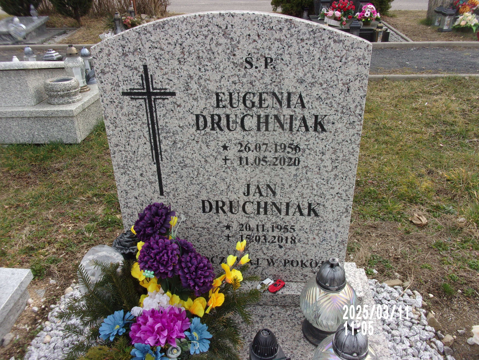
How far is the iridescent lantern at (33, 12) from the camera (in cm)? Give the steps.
Endpoints: (30, 4), (37, 19)
True span ≈ 27.2 cm
Apparent span = √((37 - 30)² + (19 - 4)²) = 17 px
Focal length ≈ 390 px
Depth = focal length · true span / apparent span = 390 · 27.2 / 17 = 624.0 cm
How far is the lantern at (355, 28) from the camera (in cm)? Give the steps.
Endpoints: (356, 19), (356, 35)
True span ≈ 23.8 cm
Apparent span = 35 - 19 = 16 px
Depth = focal length · true span / apparent span = 390 · 23.8 / 16 = 580.1 cm
